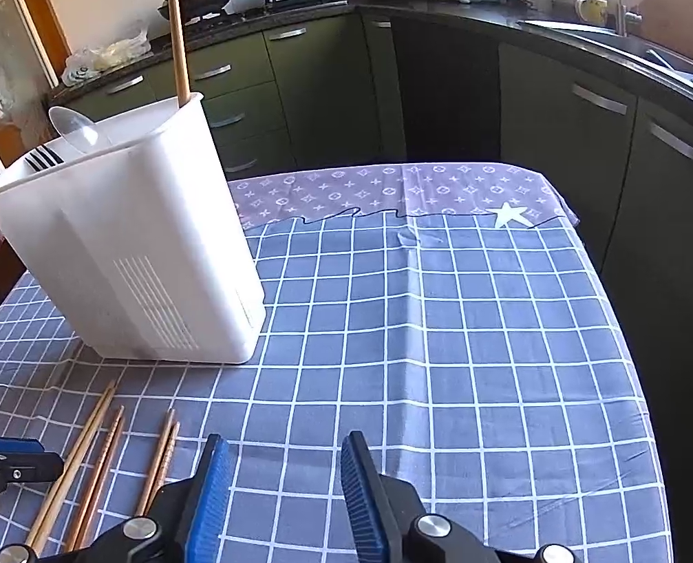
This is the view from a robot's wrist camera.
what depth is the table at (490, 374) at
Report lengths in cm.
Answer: ~23.3 centimeters
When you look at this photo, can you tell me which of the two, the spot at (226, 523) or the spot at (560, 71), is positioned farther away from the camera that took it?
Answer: The spot at (560, 71)
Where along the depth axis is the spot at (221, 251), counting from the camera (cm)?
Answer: ~21.5 centimeters
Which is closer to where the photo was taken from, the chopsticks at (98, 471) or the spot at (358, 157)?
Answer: The chopsticks at (98, 471)
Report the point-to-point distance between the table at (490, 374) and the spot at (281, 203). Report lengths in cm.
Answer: ~26.2 centimeters
